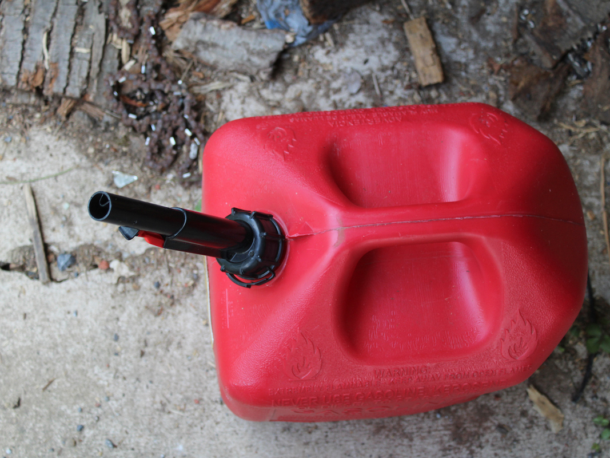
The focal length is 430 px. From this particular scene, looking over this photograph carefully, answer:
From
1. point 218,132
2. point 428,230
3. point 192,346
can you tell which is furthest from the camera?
point 192,346

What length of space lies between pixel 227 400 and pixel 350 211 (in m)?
0.80

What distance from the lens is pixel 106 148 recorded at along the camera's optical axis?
6.67ft

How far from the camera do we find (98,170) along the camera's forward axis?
2015mm

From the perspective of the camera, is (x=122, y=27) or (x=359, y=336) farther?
(x=122, y=27)

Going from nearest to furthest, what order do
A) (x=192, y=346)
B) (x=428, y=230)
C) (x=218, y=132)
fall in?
1. (x=428, y=230)
2. (x=218, y=132)
3. (x=192, y=346)

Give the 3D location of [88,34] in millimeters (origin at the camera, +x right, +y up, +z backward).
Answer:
(-1041, 934, -2066)

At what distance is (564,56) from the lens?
2.02 m

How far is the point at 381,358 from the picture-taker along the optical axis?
3.91 ft

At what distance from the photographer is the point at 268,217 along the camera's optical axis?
1.16 m

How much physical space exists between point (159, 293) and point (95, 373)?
0.45 metres

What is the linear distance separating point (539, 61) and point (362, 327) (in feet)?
5.51

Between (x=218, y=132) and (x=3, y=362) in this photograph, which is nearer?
(x=218, y=132)

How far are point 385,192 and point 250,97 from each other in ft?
3.59

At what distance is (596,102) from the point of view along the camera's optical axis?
2000mm

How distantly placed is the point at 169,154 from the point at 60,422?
1287 mm

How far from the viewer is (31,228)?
1998mm

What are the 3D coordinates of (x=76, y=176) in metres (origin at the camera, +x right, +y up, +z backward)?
(-1.07, 0.25, -2.02)

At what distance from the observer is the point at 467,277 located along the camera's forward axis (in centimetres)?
122

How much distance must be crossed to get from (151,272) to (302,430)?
0.96 metres

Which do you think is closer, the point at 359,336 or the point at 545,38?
the point at 359,336

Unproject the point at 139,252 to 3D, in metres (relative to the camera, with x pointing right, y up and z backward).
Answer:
(-0.76, -0.11, -1.96)

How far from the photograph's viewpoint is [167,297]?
1.92m
